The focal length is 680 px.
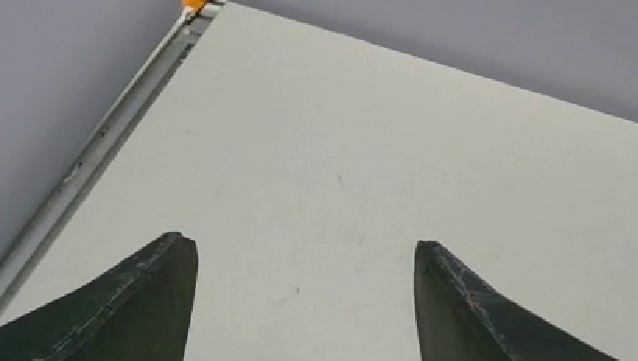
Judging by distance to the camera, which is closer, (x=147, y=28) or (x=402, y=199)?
(x=402, y=199)

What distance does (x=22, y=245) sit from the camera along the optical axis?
548mm

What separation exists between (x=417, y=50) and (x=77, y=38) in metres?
0.344

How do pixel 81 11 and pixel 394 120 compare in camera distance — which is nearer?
pixel 81 11

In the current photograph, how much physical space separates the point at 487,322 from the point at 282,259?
0.458m

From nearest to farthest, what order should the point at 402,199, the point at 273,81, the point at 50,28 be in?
the point at 50,28 < the point at 402,199 < the point at 273,81

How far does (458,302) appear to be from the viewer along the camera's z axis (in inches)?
4.04

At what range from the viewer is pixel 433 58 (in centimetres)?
71.7

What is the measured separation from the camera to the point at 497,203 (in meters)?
0.600

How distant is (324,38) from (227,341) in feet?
1.180

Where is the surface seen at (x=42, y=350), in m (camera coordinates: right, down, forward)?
(-0.034, 0.021, 0.082)

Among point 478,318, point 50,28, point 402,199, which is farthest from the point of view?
point 402,199

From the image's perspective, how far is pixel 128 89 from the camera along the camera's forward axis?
0.667 m

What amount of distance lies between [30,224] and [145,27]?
0.240 metres

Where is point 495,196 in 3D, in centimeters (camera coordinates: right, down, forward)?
(15.9, 1.5, 60.5)

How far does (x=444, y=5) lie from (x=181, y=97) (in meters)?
0.274

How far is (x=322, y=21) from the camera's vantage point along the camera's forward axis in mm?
730

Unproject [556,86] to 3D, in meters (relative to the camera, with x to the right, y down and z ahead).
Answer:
(0.245, -0.097, 0.692)

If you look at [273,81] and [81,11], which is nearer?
[81,11]

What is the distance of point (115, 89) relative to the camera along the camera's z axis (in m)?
0.664

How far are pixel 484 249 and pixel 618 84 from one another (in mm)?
242

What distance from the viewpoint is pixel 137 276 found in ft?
0.373

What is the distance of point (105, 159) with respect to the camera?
602 mm
